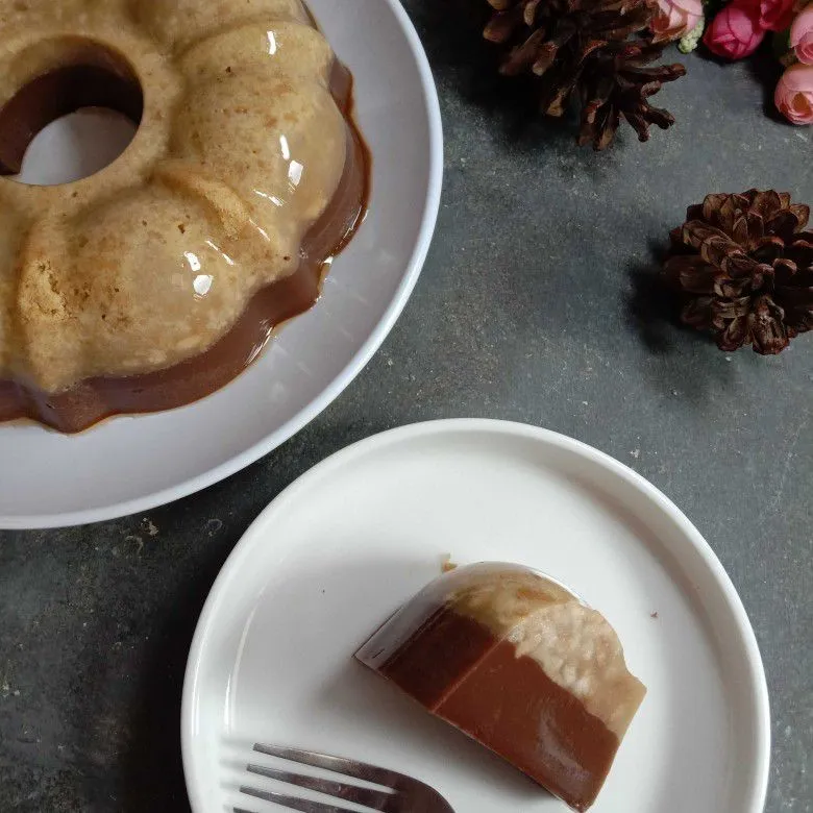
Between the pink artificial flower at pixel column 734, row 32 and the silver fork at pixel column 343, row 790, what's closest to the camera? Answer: silver fork
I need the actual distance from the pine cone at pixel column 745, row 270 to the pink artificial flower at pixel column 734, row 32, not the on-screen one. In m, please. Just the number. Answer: 0.100
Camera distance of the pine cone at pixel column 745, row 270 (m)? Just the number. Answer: 0.424
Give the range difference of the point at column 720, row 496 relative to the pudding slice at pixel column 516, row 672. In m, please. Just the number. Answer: 0.075
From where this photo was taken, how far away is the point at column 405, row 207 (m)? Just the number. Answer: 0.407
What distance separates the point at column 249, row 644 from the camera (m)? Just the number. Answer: 0.397
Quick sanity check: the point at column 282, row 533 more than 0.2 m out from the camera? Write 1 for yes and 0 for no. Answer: 1
